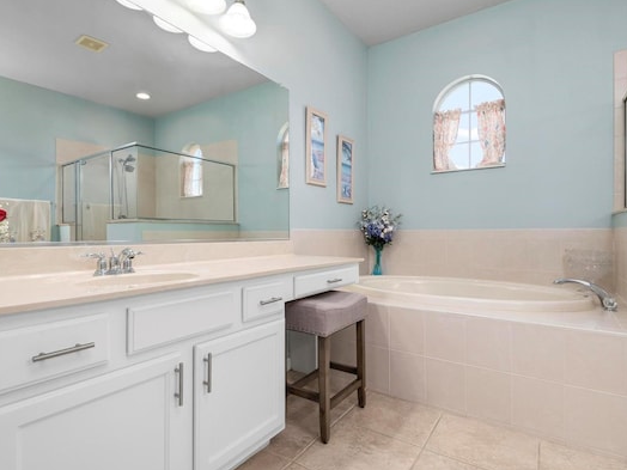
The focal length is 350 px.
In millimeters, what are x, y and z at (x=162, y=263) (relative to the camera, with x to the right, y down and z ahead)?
(-735, 139, 1634)

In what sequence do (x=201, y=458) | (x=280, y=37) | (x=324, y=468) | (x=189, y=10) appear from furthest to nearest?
1. (x=280, y=37)
2. (x=189, y=10)
3. (x=324, y=468)
4. (x=201, y=458)

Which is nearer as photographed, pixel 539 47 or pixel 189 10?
pixel 189 10

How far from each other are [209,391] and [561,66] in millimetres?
3264

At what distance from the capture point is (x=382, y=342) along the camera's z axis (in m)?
2.18

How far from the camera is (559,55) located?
9.11ft

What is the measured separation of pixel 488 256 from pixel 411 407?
1547 mm

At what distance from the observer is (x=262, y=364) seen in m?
1.41

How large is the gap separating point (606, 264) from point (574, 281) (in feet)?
2.32

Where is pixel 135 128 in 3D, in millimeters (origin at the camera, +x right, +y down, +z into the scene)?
(-826, -493, 1550)

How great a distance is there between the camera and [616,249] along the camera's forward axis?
2.52 metres

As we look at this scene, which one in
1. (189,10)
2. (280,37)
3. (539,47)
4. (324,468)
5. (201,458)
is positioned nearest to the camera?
(201,458)

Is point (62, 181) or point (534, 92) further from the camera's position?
point (534, 92)

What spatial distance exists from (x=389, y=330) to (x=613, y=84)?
237 cm

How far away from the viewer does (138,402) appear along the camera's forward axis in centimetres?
96

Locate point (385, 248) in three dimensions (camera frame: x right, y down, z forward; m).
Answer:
(0.68, 0.13, 3.43)

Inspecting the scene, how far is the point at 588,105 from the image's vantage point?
270 cm

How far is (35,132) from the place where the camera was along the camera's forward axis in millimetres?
1209

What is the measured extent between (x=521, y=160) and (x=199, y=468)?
3016mm

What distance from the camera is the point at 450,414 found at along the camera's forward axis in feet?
6.44

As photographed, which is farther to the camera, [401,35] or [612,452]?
[401,35]

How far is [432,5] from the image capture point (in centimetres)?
292

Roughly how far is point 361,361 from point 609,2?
303 centimetres
